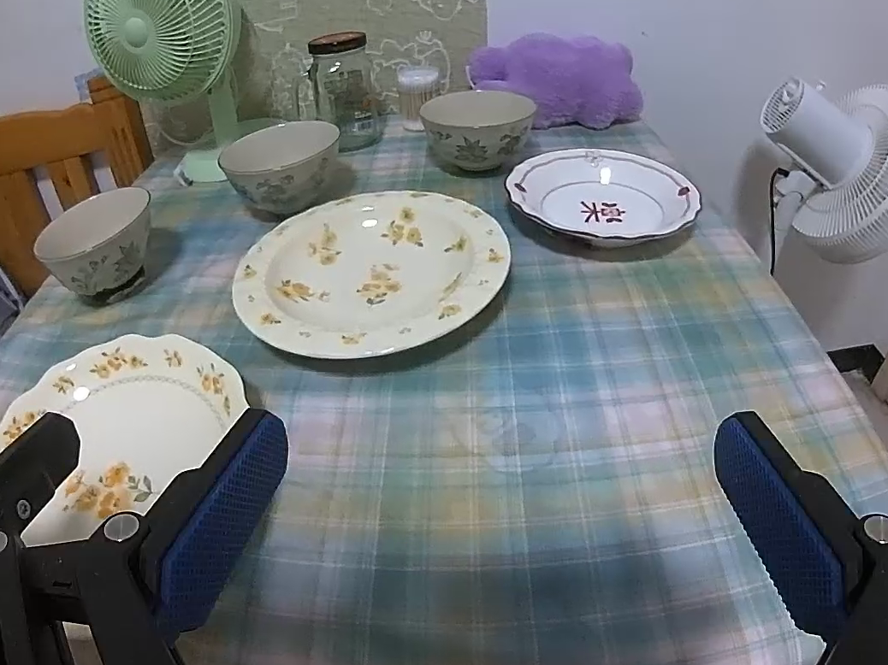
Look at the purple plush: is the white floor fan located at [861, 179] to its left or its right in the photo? right
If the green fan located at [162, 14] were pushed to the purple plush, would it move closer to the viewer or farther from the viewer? farther
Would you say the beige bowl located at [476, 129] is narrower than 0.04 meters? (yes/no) no
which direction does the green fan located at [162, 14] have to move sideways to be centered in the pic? right
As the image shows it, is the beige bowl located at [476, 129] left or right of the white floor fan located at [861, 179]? left
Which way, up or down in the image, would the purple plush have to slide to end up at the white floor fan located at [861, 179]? down
